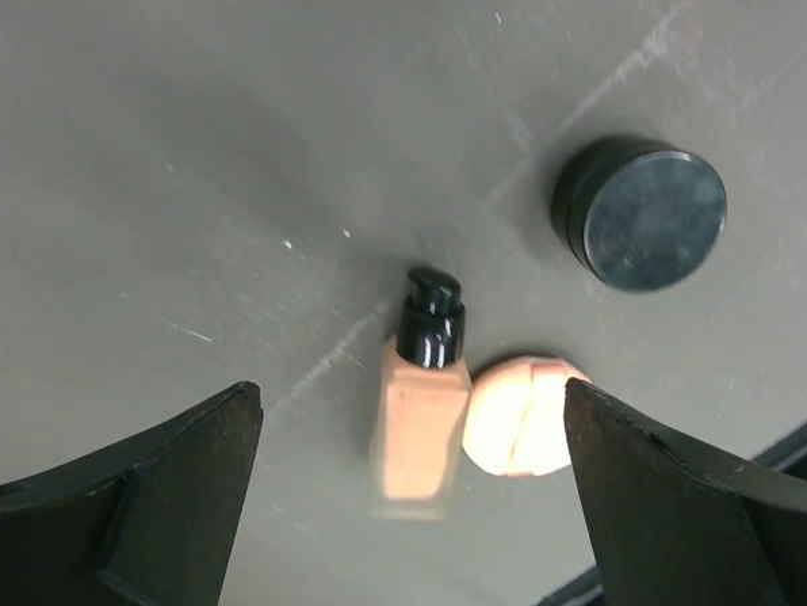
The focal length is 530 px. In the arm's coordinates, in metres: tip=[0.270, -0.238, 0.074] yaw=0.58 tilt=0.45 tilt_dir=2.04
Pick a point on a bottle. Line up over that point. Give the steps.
Bottle: at (424, 372)
Spot straight below the gripper: (405, 334)
Error right in the picture ≈ 0.006 m
Error up in the picture ≈ -0.012 m
Picture right, in the arm's axes = (cos(yaw), sin(yaw)) = (cos(0.58), sin(0.58)) = (0.836, 0.548)
Picture up, in the arm's axes = (-sin(yaw), cos(yaw)) = (-0.548, 0.836)
Move = error right × picture right + error up × picture up = 0.006 × (0.836, 0.548) + (-0.012) × (-0.548, 0.836) = (0.012, -0.007) m
Target = tip + move = (0.270, -0.238) + (0.012, -0.007) = (0.282, -0.245) m
Distance to move = √(0.012² + (-0.007)²) = 0.014 m
Lined up before the move (within 0.02 m)? 0.014 < 0.02, so yes
